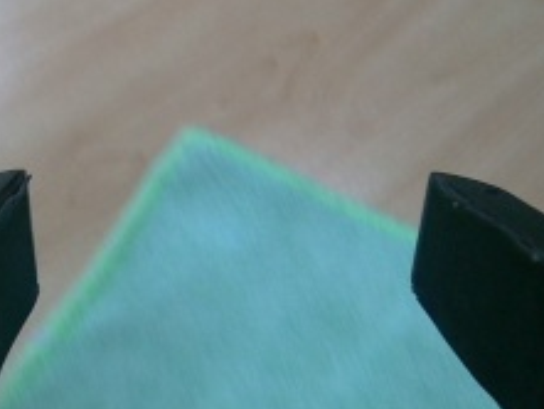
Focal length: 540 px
distance from camera to the spot at pixel (377, 257)? The spot at pixel (377, 257) sits 18.1 cm from the camera.
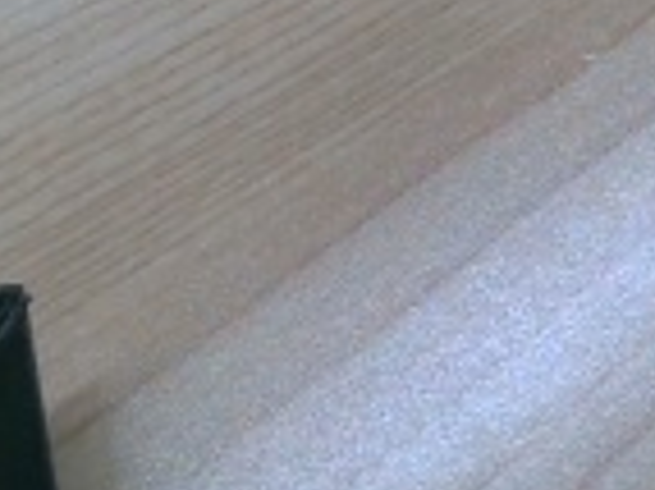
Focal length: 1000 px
distance from camera to the spot at pixel (648, 130)? The spot at pixel (648, 130) sits 11.6 cm from the camera.
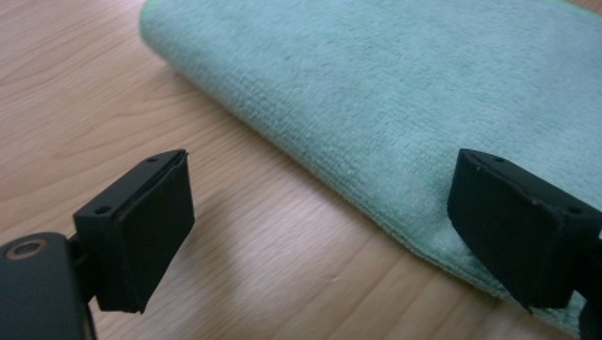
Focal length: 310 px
distance from camera to the spot at pixel (331, 190)? The spot at pixel (331, 190) sits 10.9 cm from the camera.
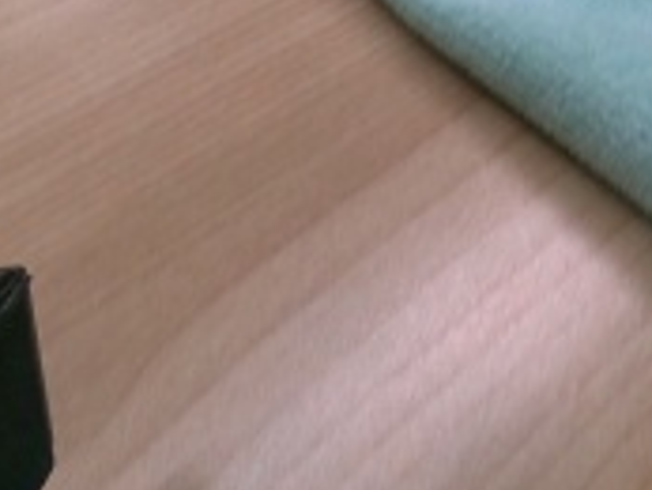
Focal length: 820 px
distance from camera to the spot at pixel (77, 50)? The spot at pixel (77, 50) sits 17.1 cm from the camera.
